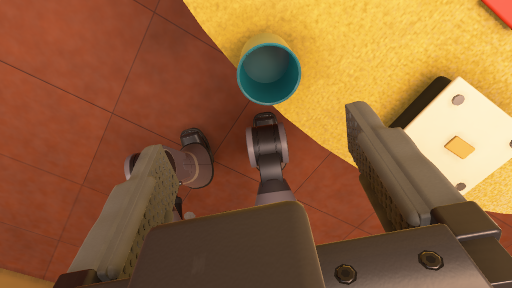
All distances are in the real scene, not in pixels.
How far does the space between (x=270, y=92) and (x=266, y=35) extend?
56 millimetres

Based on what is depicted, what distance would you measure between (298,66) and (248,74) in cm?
6.9

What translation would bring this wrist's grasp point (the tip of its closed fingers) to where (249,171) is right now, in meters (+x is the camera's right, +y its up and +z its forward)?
(-0.029, -0.120, 1.153)

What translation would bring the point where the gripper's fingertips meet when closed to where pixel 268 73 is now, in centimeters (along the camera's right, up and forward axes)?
(1.3, 7.7, 16.4)

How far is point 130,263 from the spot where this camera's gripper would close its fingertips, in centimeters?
8.0

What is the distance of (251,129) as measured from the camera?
762mm

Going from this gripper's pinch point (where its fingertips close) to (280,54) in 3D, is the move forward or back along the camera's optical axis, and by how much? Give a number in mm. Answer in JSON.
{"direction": "forward", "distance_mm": 153}

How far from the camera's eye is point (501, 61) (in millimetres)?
333

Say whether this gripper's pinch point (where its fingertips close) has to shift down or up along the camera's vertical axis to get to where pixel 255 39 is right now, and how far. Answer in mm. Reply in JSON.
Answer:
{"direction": "up", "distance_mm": 102}

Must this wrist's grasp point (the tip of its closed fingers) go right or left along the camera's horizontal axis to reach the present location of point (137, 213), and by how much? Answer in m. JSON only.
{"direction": "left", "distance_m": 0.045}

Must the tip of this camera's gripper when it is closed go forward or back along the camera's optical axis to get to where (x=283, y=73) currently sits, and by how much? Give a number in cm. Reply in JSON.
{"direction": "forward", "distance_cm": 16.5}

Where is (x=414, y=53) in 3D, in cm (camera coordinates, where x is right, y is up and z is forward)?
(17.3, 9.9, 32.5)

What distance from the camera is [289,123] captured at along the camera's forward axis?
118.8cm

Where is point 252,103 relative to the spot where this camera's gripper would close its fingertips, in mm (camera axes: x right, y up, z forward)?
(-13, 156, 978)

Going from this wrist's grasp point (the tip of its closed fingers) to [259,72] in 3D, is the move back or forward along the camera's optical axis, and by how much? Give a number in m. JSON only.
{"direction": "forward", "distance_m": 0.163}

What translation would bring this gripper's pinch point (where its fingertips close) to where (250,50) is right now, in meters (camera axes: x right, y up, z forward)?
(-0.005, 0.084, 0.104)

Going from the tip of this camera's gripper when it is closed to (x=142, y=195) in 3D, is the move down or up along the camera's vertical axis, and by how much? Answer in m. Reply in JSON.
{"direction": "down", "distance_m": 0.020}

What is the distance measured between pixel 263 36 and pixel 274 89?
5.4 cm

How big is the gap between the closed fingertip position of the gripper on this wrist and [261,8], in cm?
19.3

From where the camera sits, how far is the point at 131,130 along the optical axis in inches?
46.56
